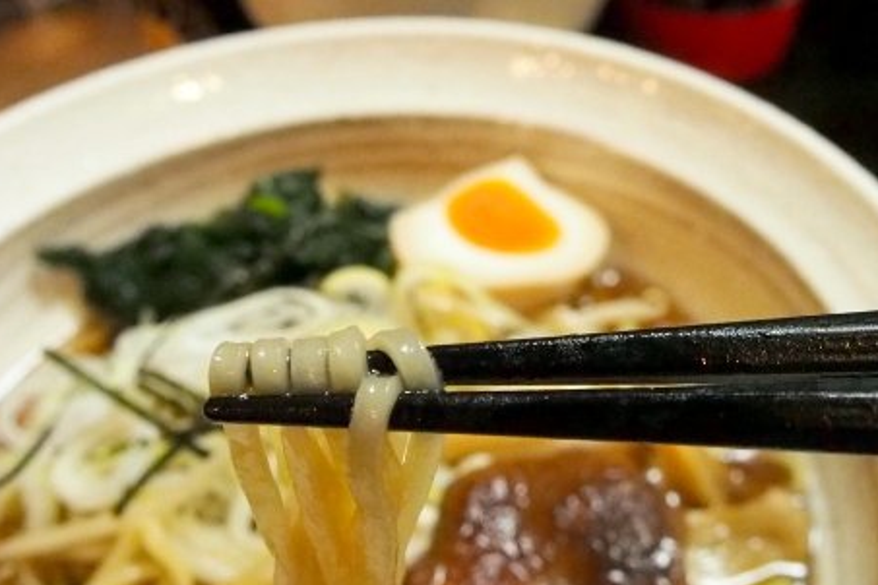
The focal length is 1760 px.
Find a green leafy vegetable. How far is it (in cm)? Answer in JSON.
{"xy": [233, 252], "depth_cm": 38.1}
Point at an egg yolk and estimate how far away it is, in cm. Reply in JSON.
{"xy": [501, 217], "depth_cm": 37.6}
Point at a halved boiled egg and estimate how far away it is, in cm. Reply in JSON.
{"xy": [504, 233], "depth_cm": 37.7}
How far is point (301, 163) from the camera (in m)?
0.390
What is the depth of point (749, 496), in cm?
33.4
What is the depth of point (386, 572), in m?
0.258
